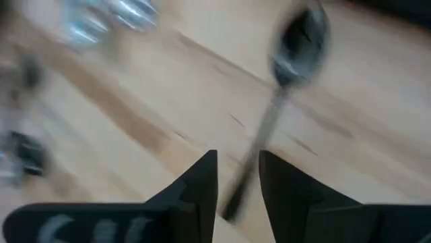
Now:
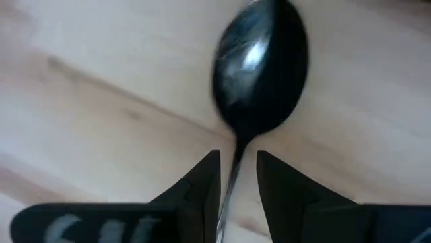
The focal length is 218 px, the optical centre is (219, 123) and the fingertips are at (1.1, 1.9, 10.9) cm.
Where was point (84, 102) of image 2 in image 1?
[191, 62]
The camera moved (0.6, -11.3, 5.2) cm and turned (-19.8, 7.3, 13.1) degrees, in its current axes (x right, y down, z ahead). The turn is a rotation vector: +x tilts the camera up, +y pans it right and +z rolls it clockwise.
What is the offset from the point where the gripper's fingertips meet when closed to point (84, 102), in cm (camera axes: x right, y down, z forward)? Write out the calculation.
Match in image 1: (191, 62)
Lens distortion: small
Without the rotation = (191, 62) rotated by (19.8, -7.3, -13.1) degrees = (128, -21)
Parallax in y = -21 - 102 = -123 px
Pixels from centre = -21 - 123 = -144 px
Depth = (focal length * move down - pixels from centre * move ahead) / parallax = (218 * (-11.3) - (-144) * 5.2) / (-123) = (-2463.4 - (-748.8)) / (-123) = -1714.6 / (-123) = 13.9 cm
Right of the camera = (x - centre x) * depth / focal length = (84 - 219) * 13.9 / 218 = -8.6 cm
Down from the camera = (y - centre y) * depth / focal length = (102 - 123) * 13.9 / 218 = -1.3 cm
From the fingertips = (right, down, depth) - fingertips = (-8.6, -1.3, 13.9) - (1.1, 1.9, 10.9) = (-9.7, -3.2, 3.0) cm
Between the fingers? no
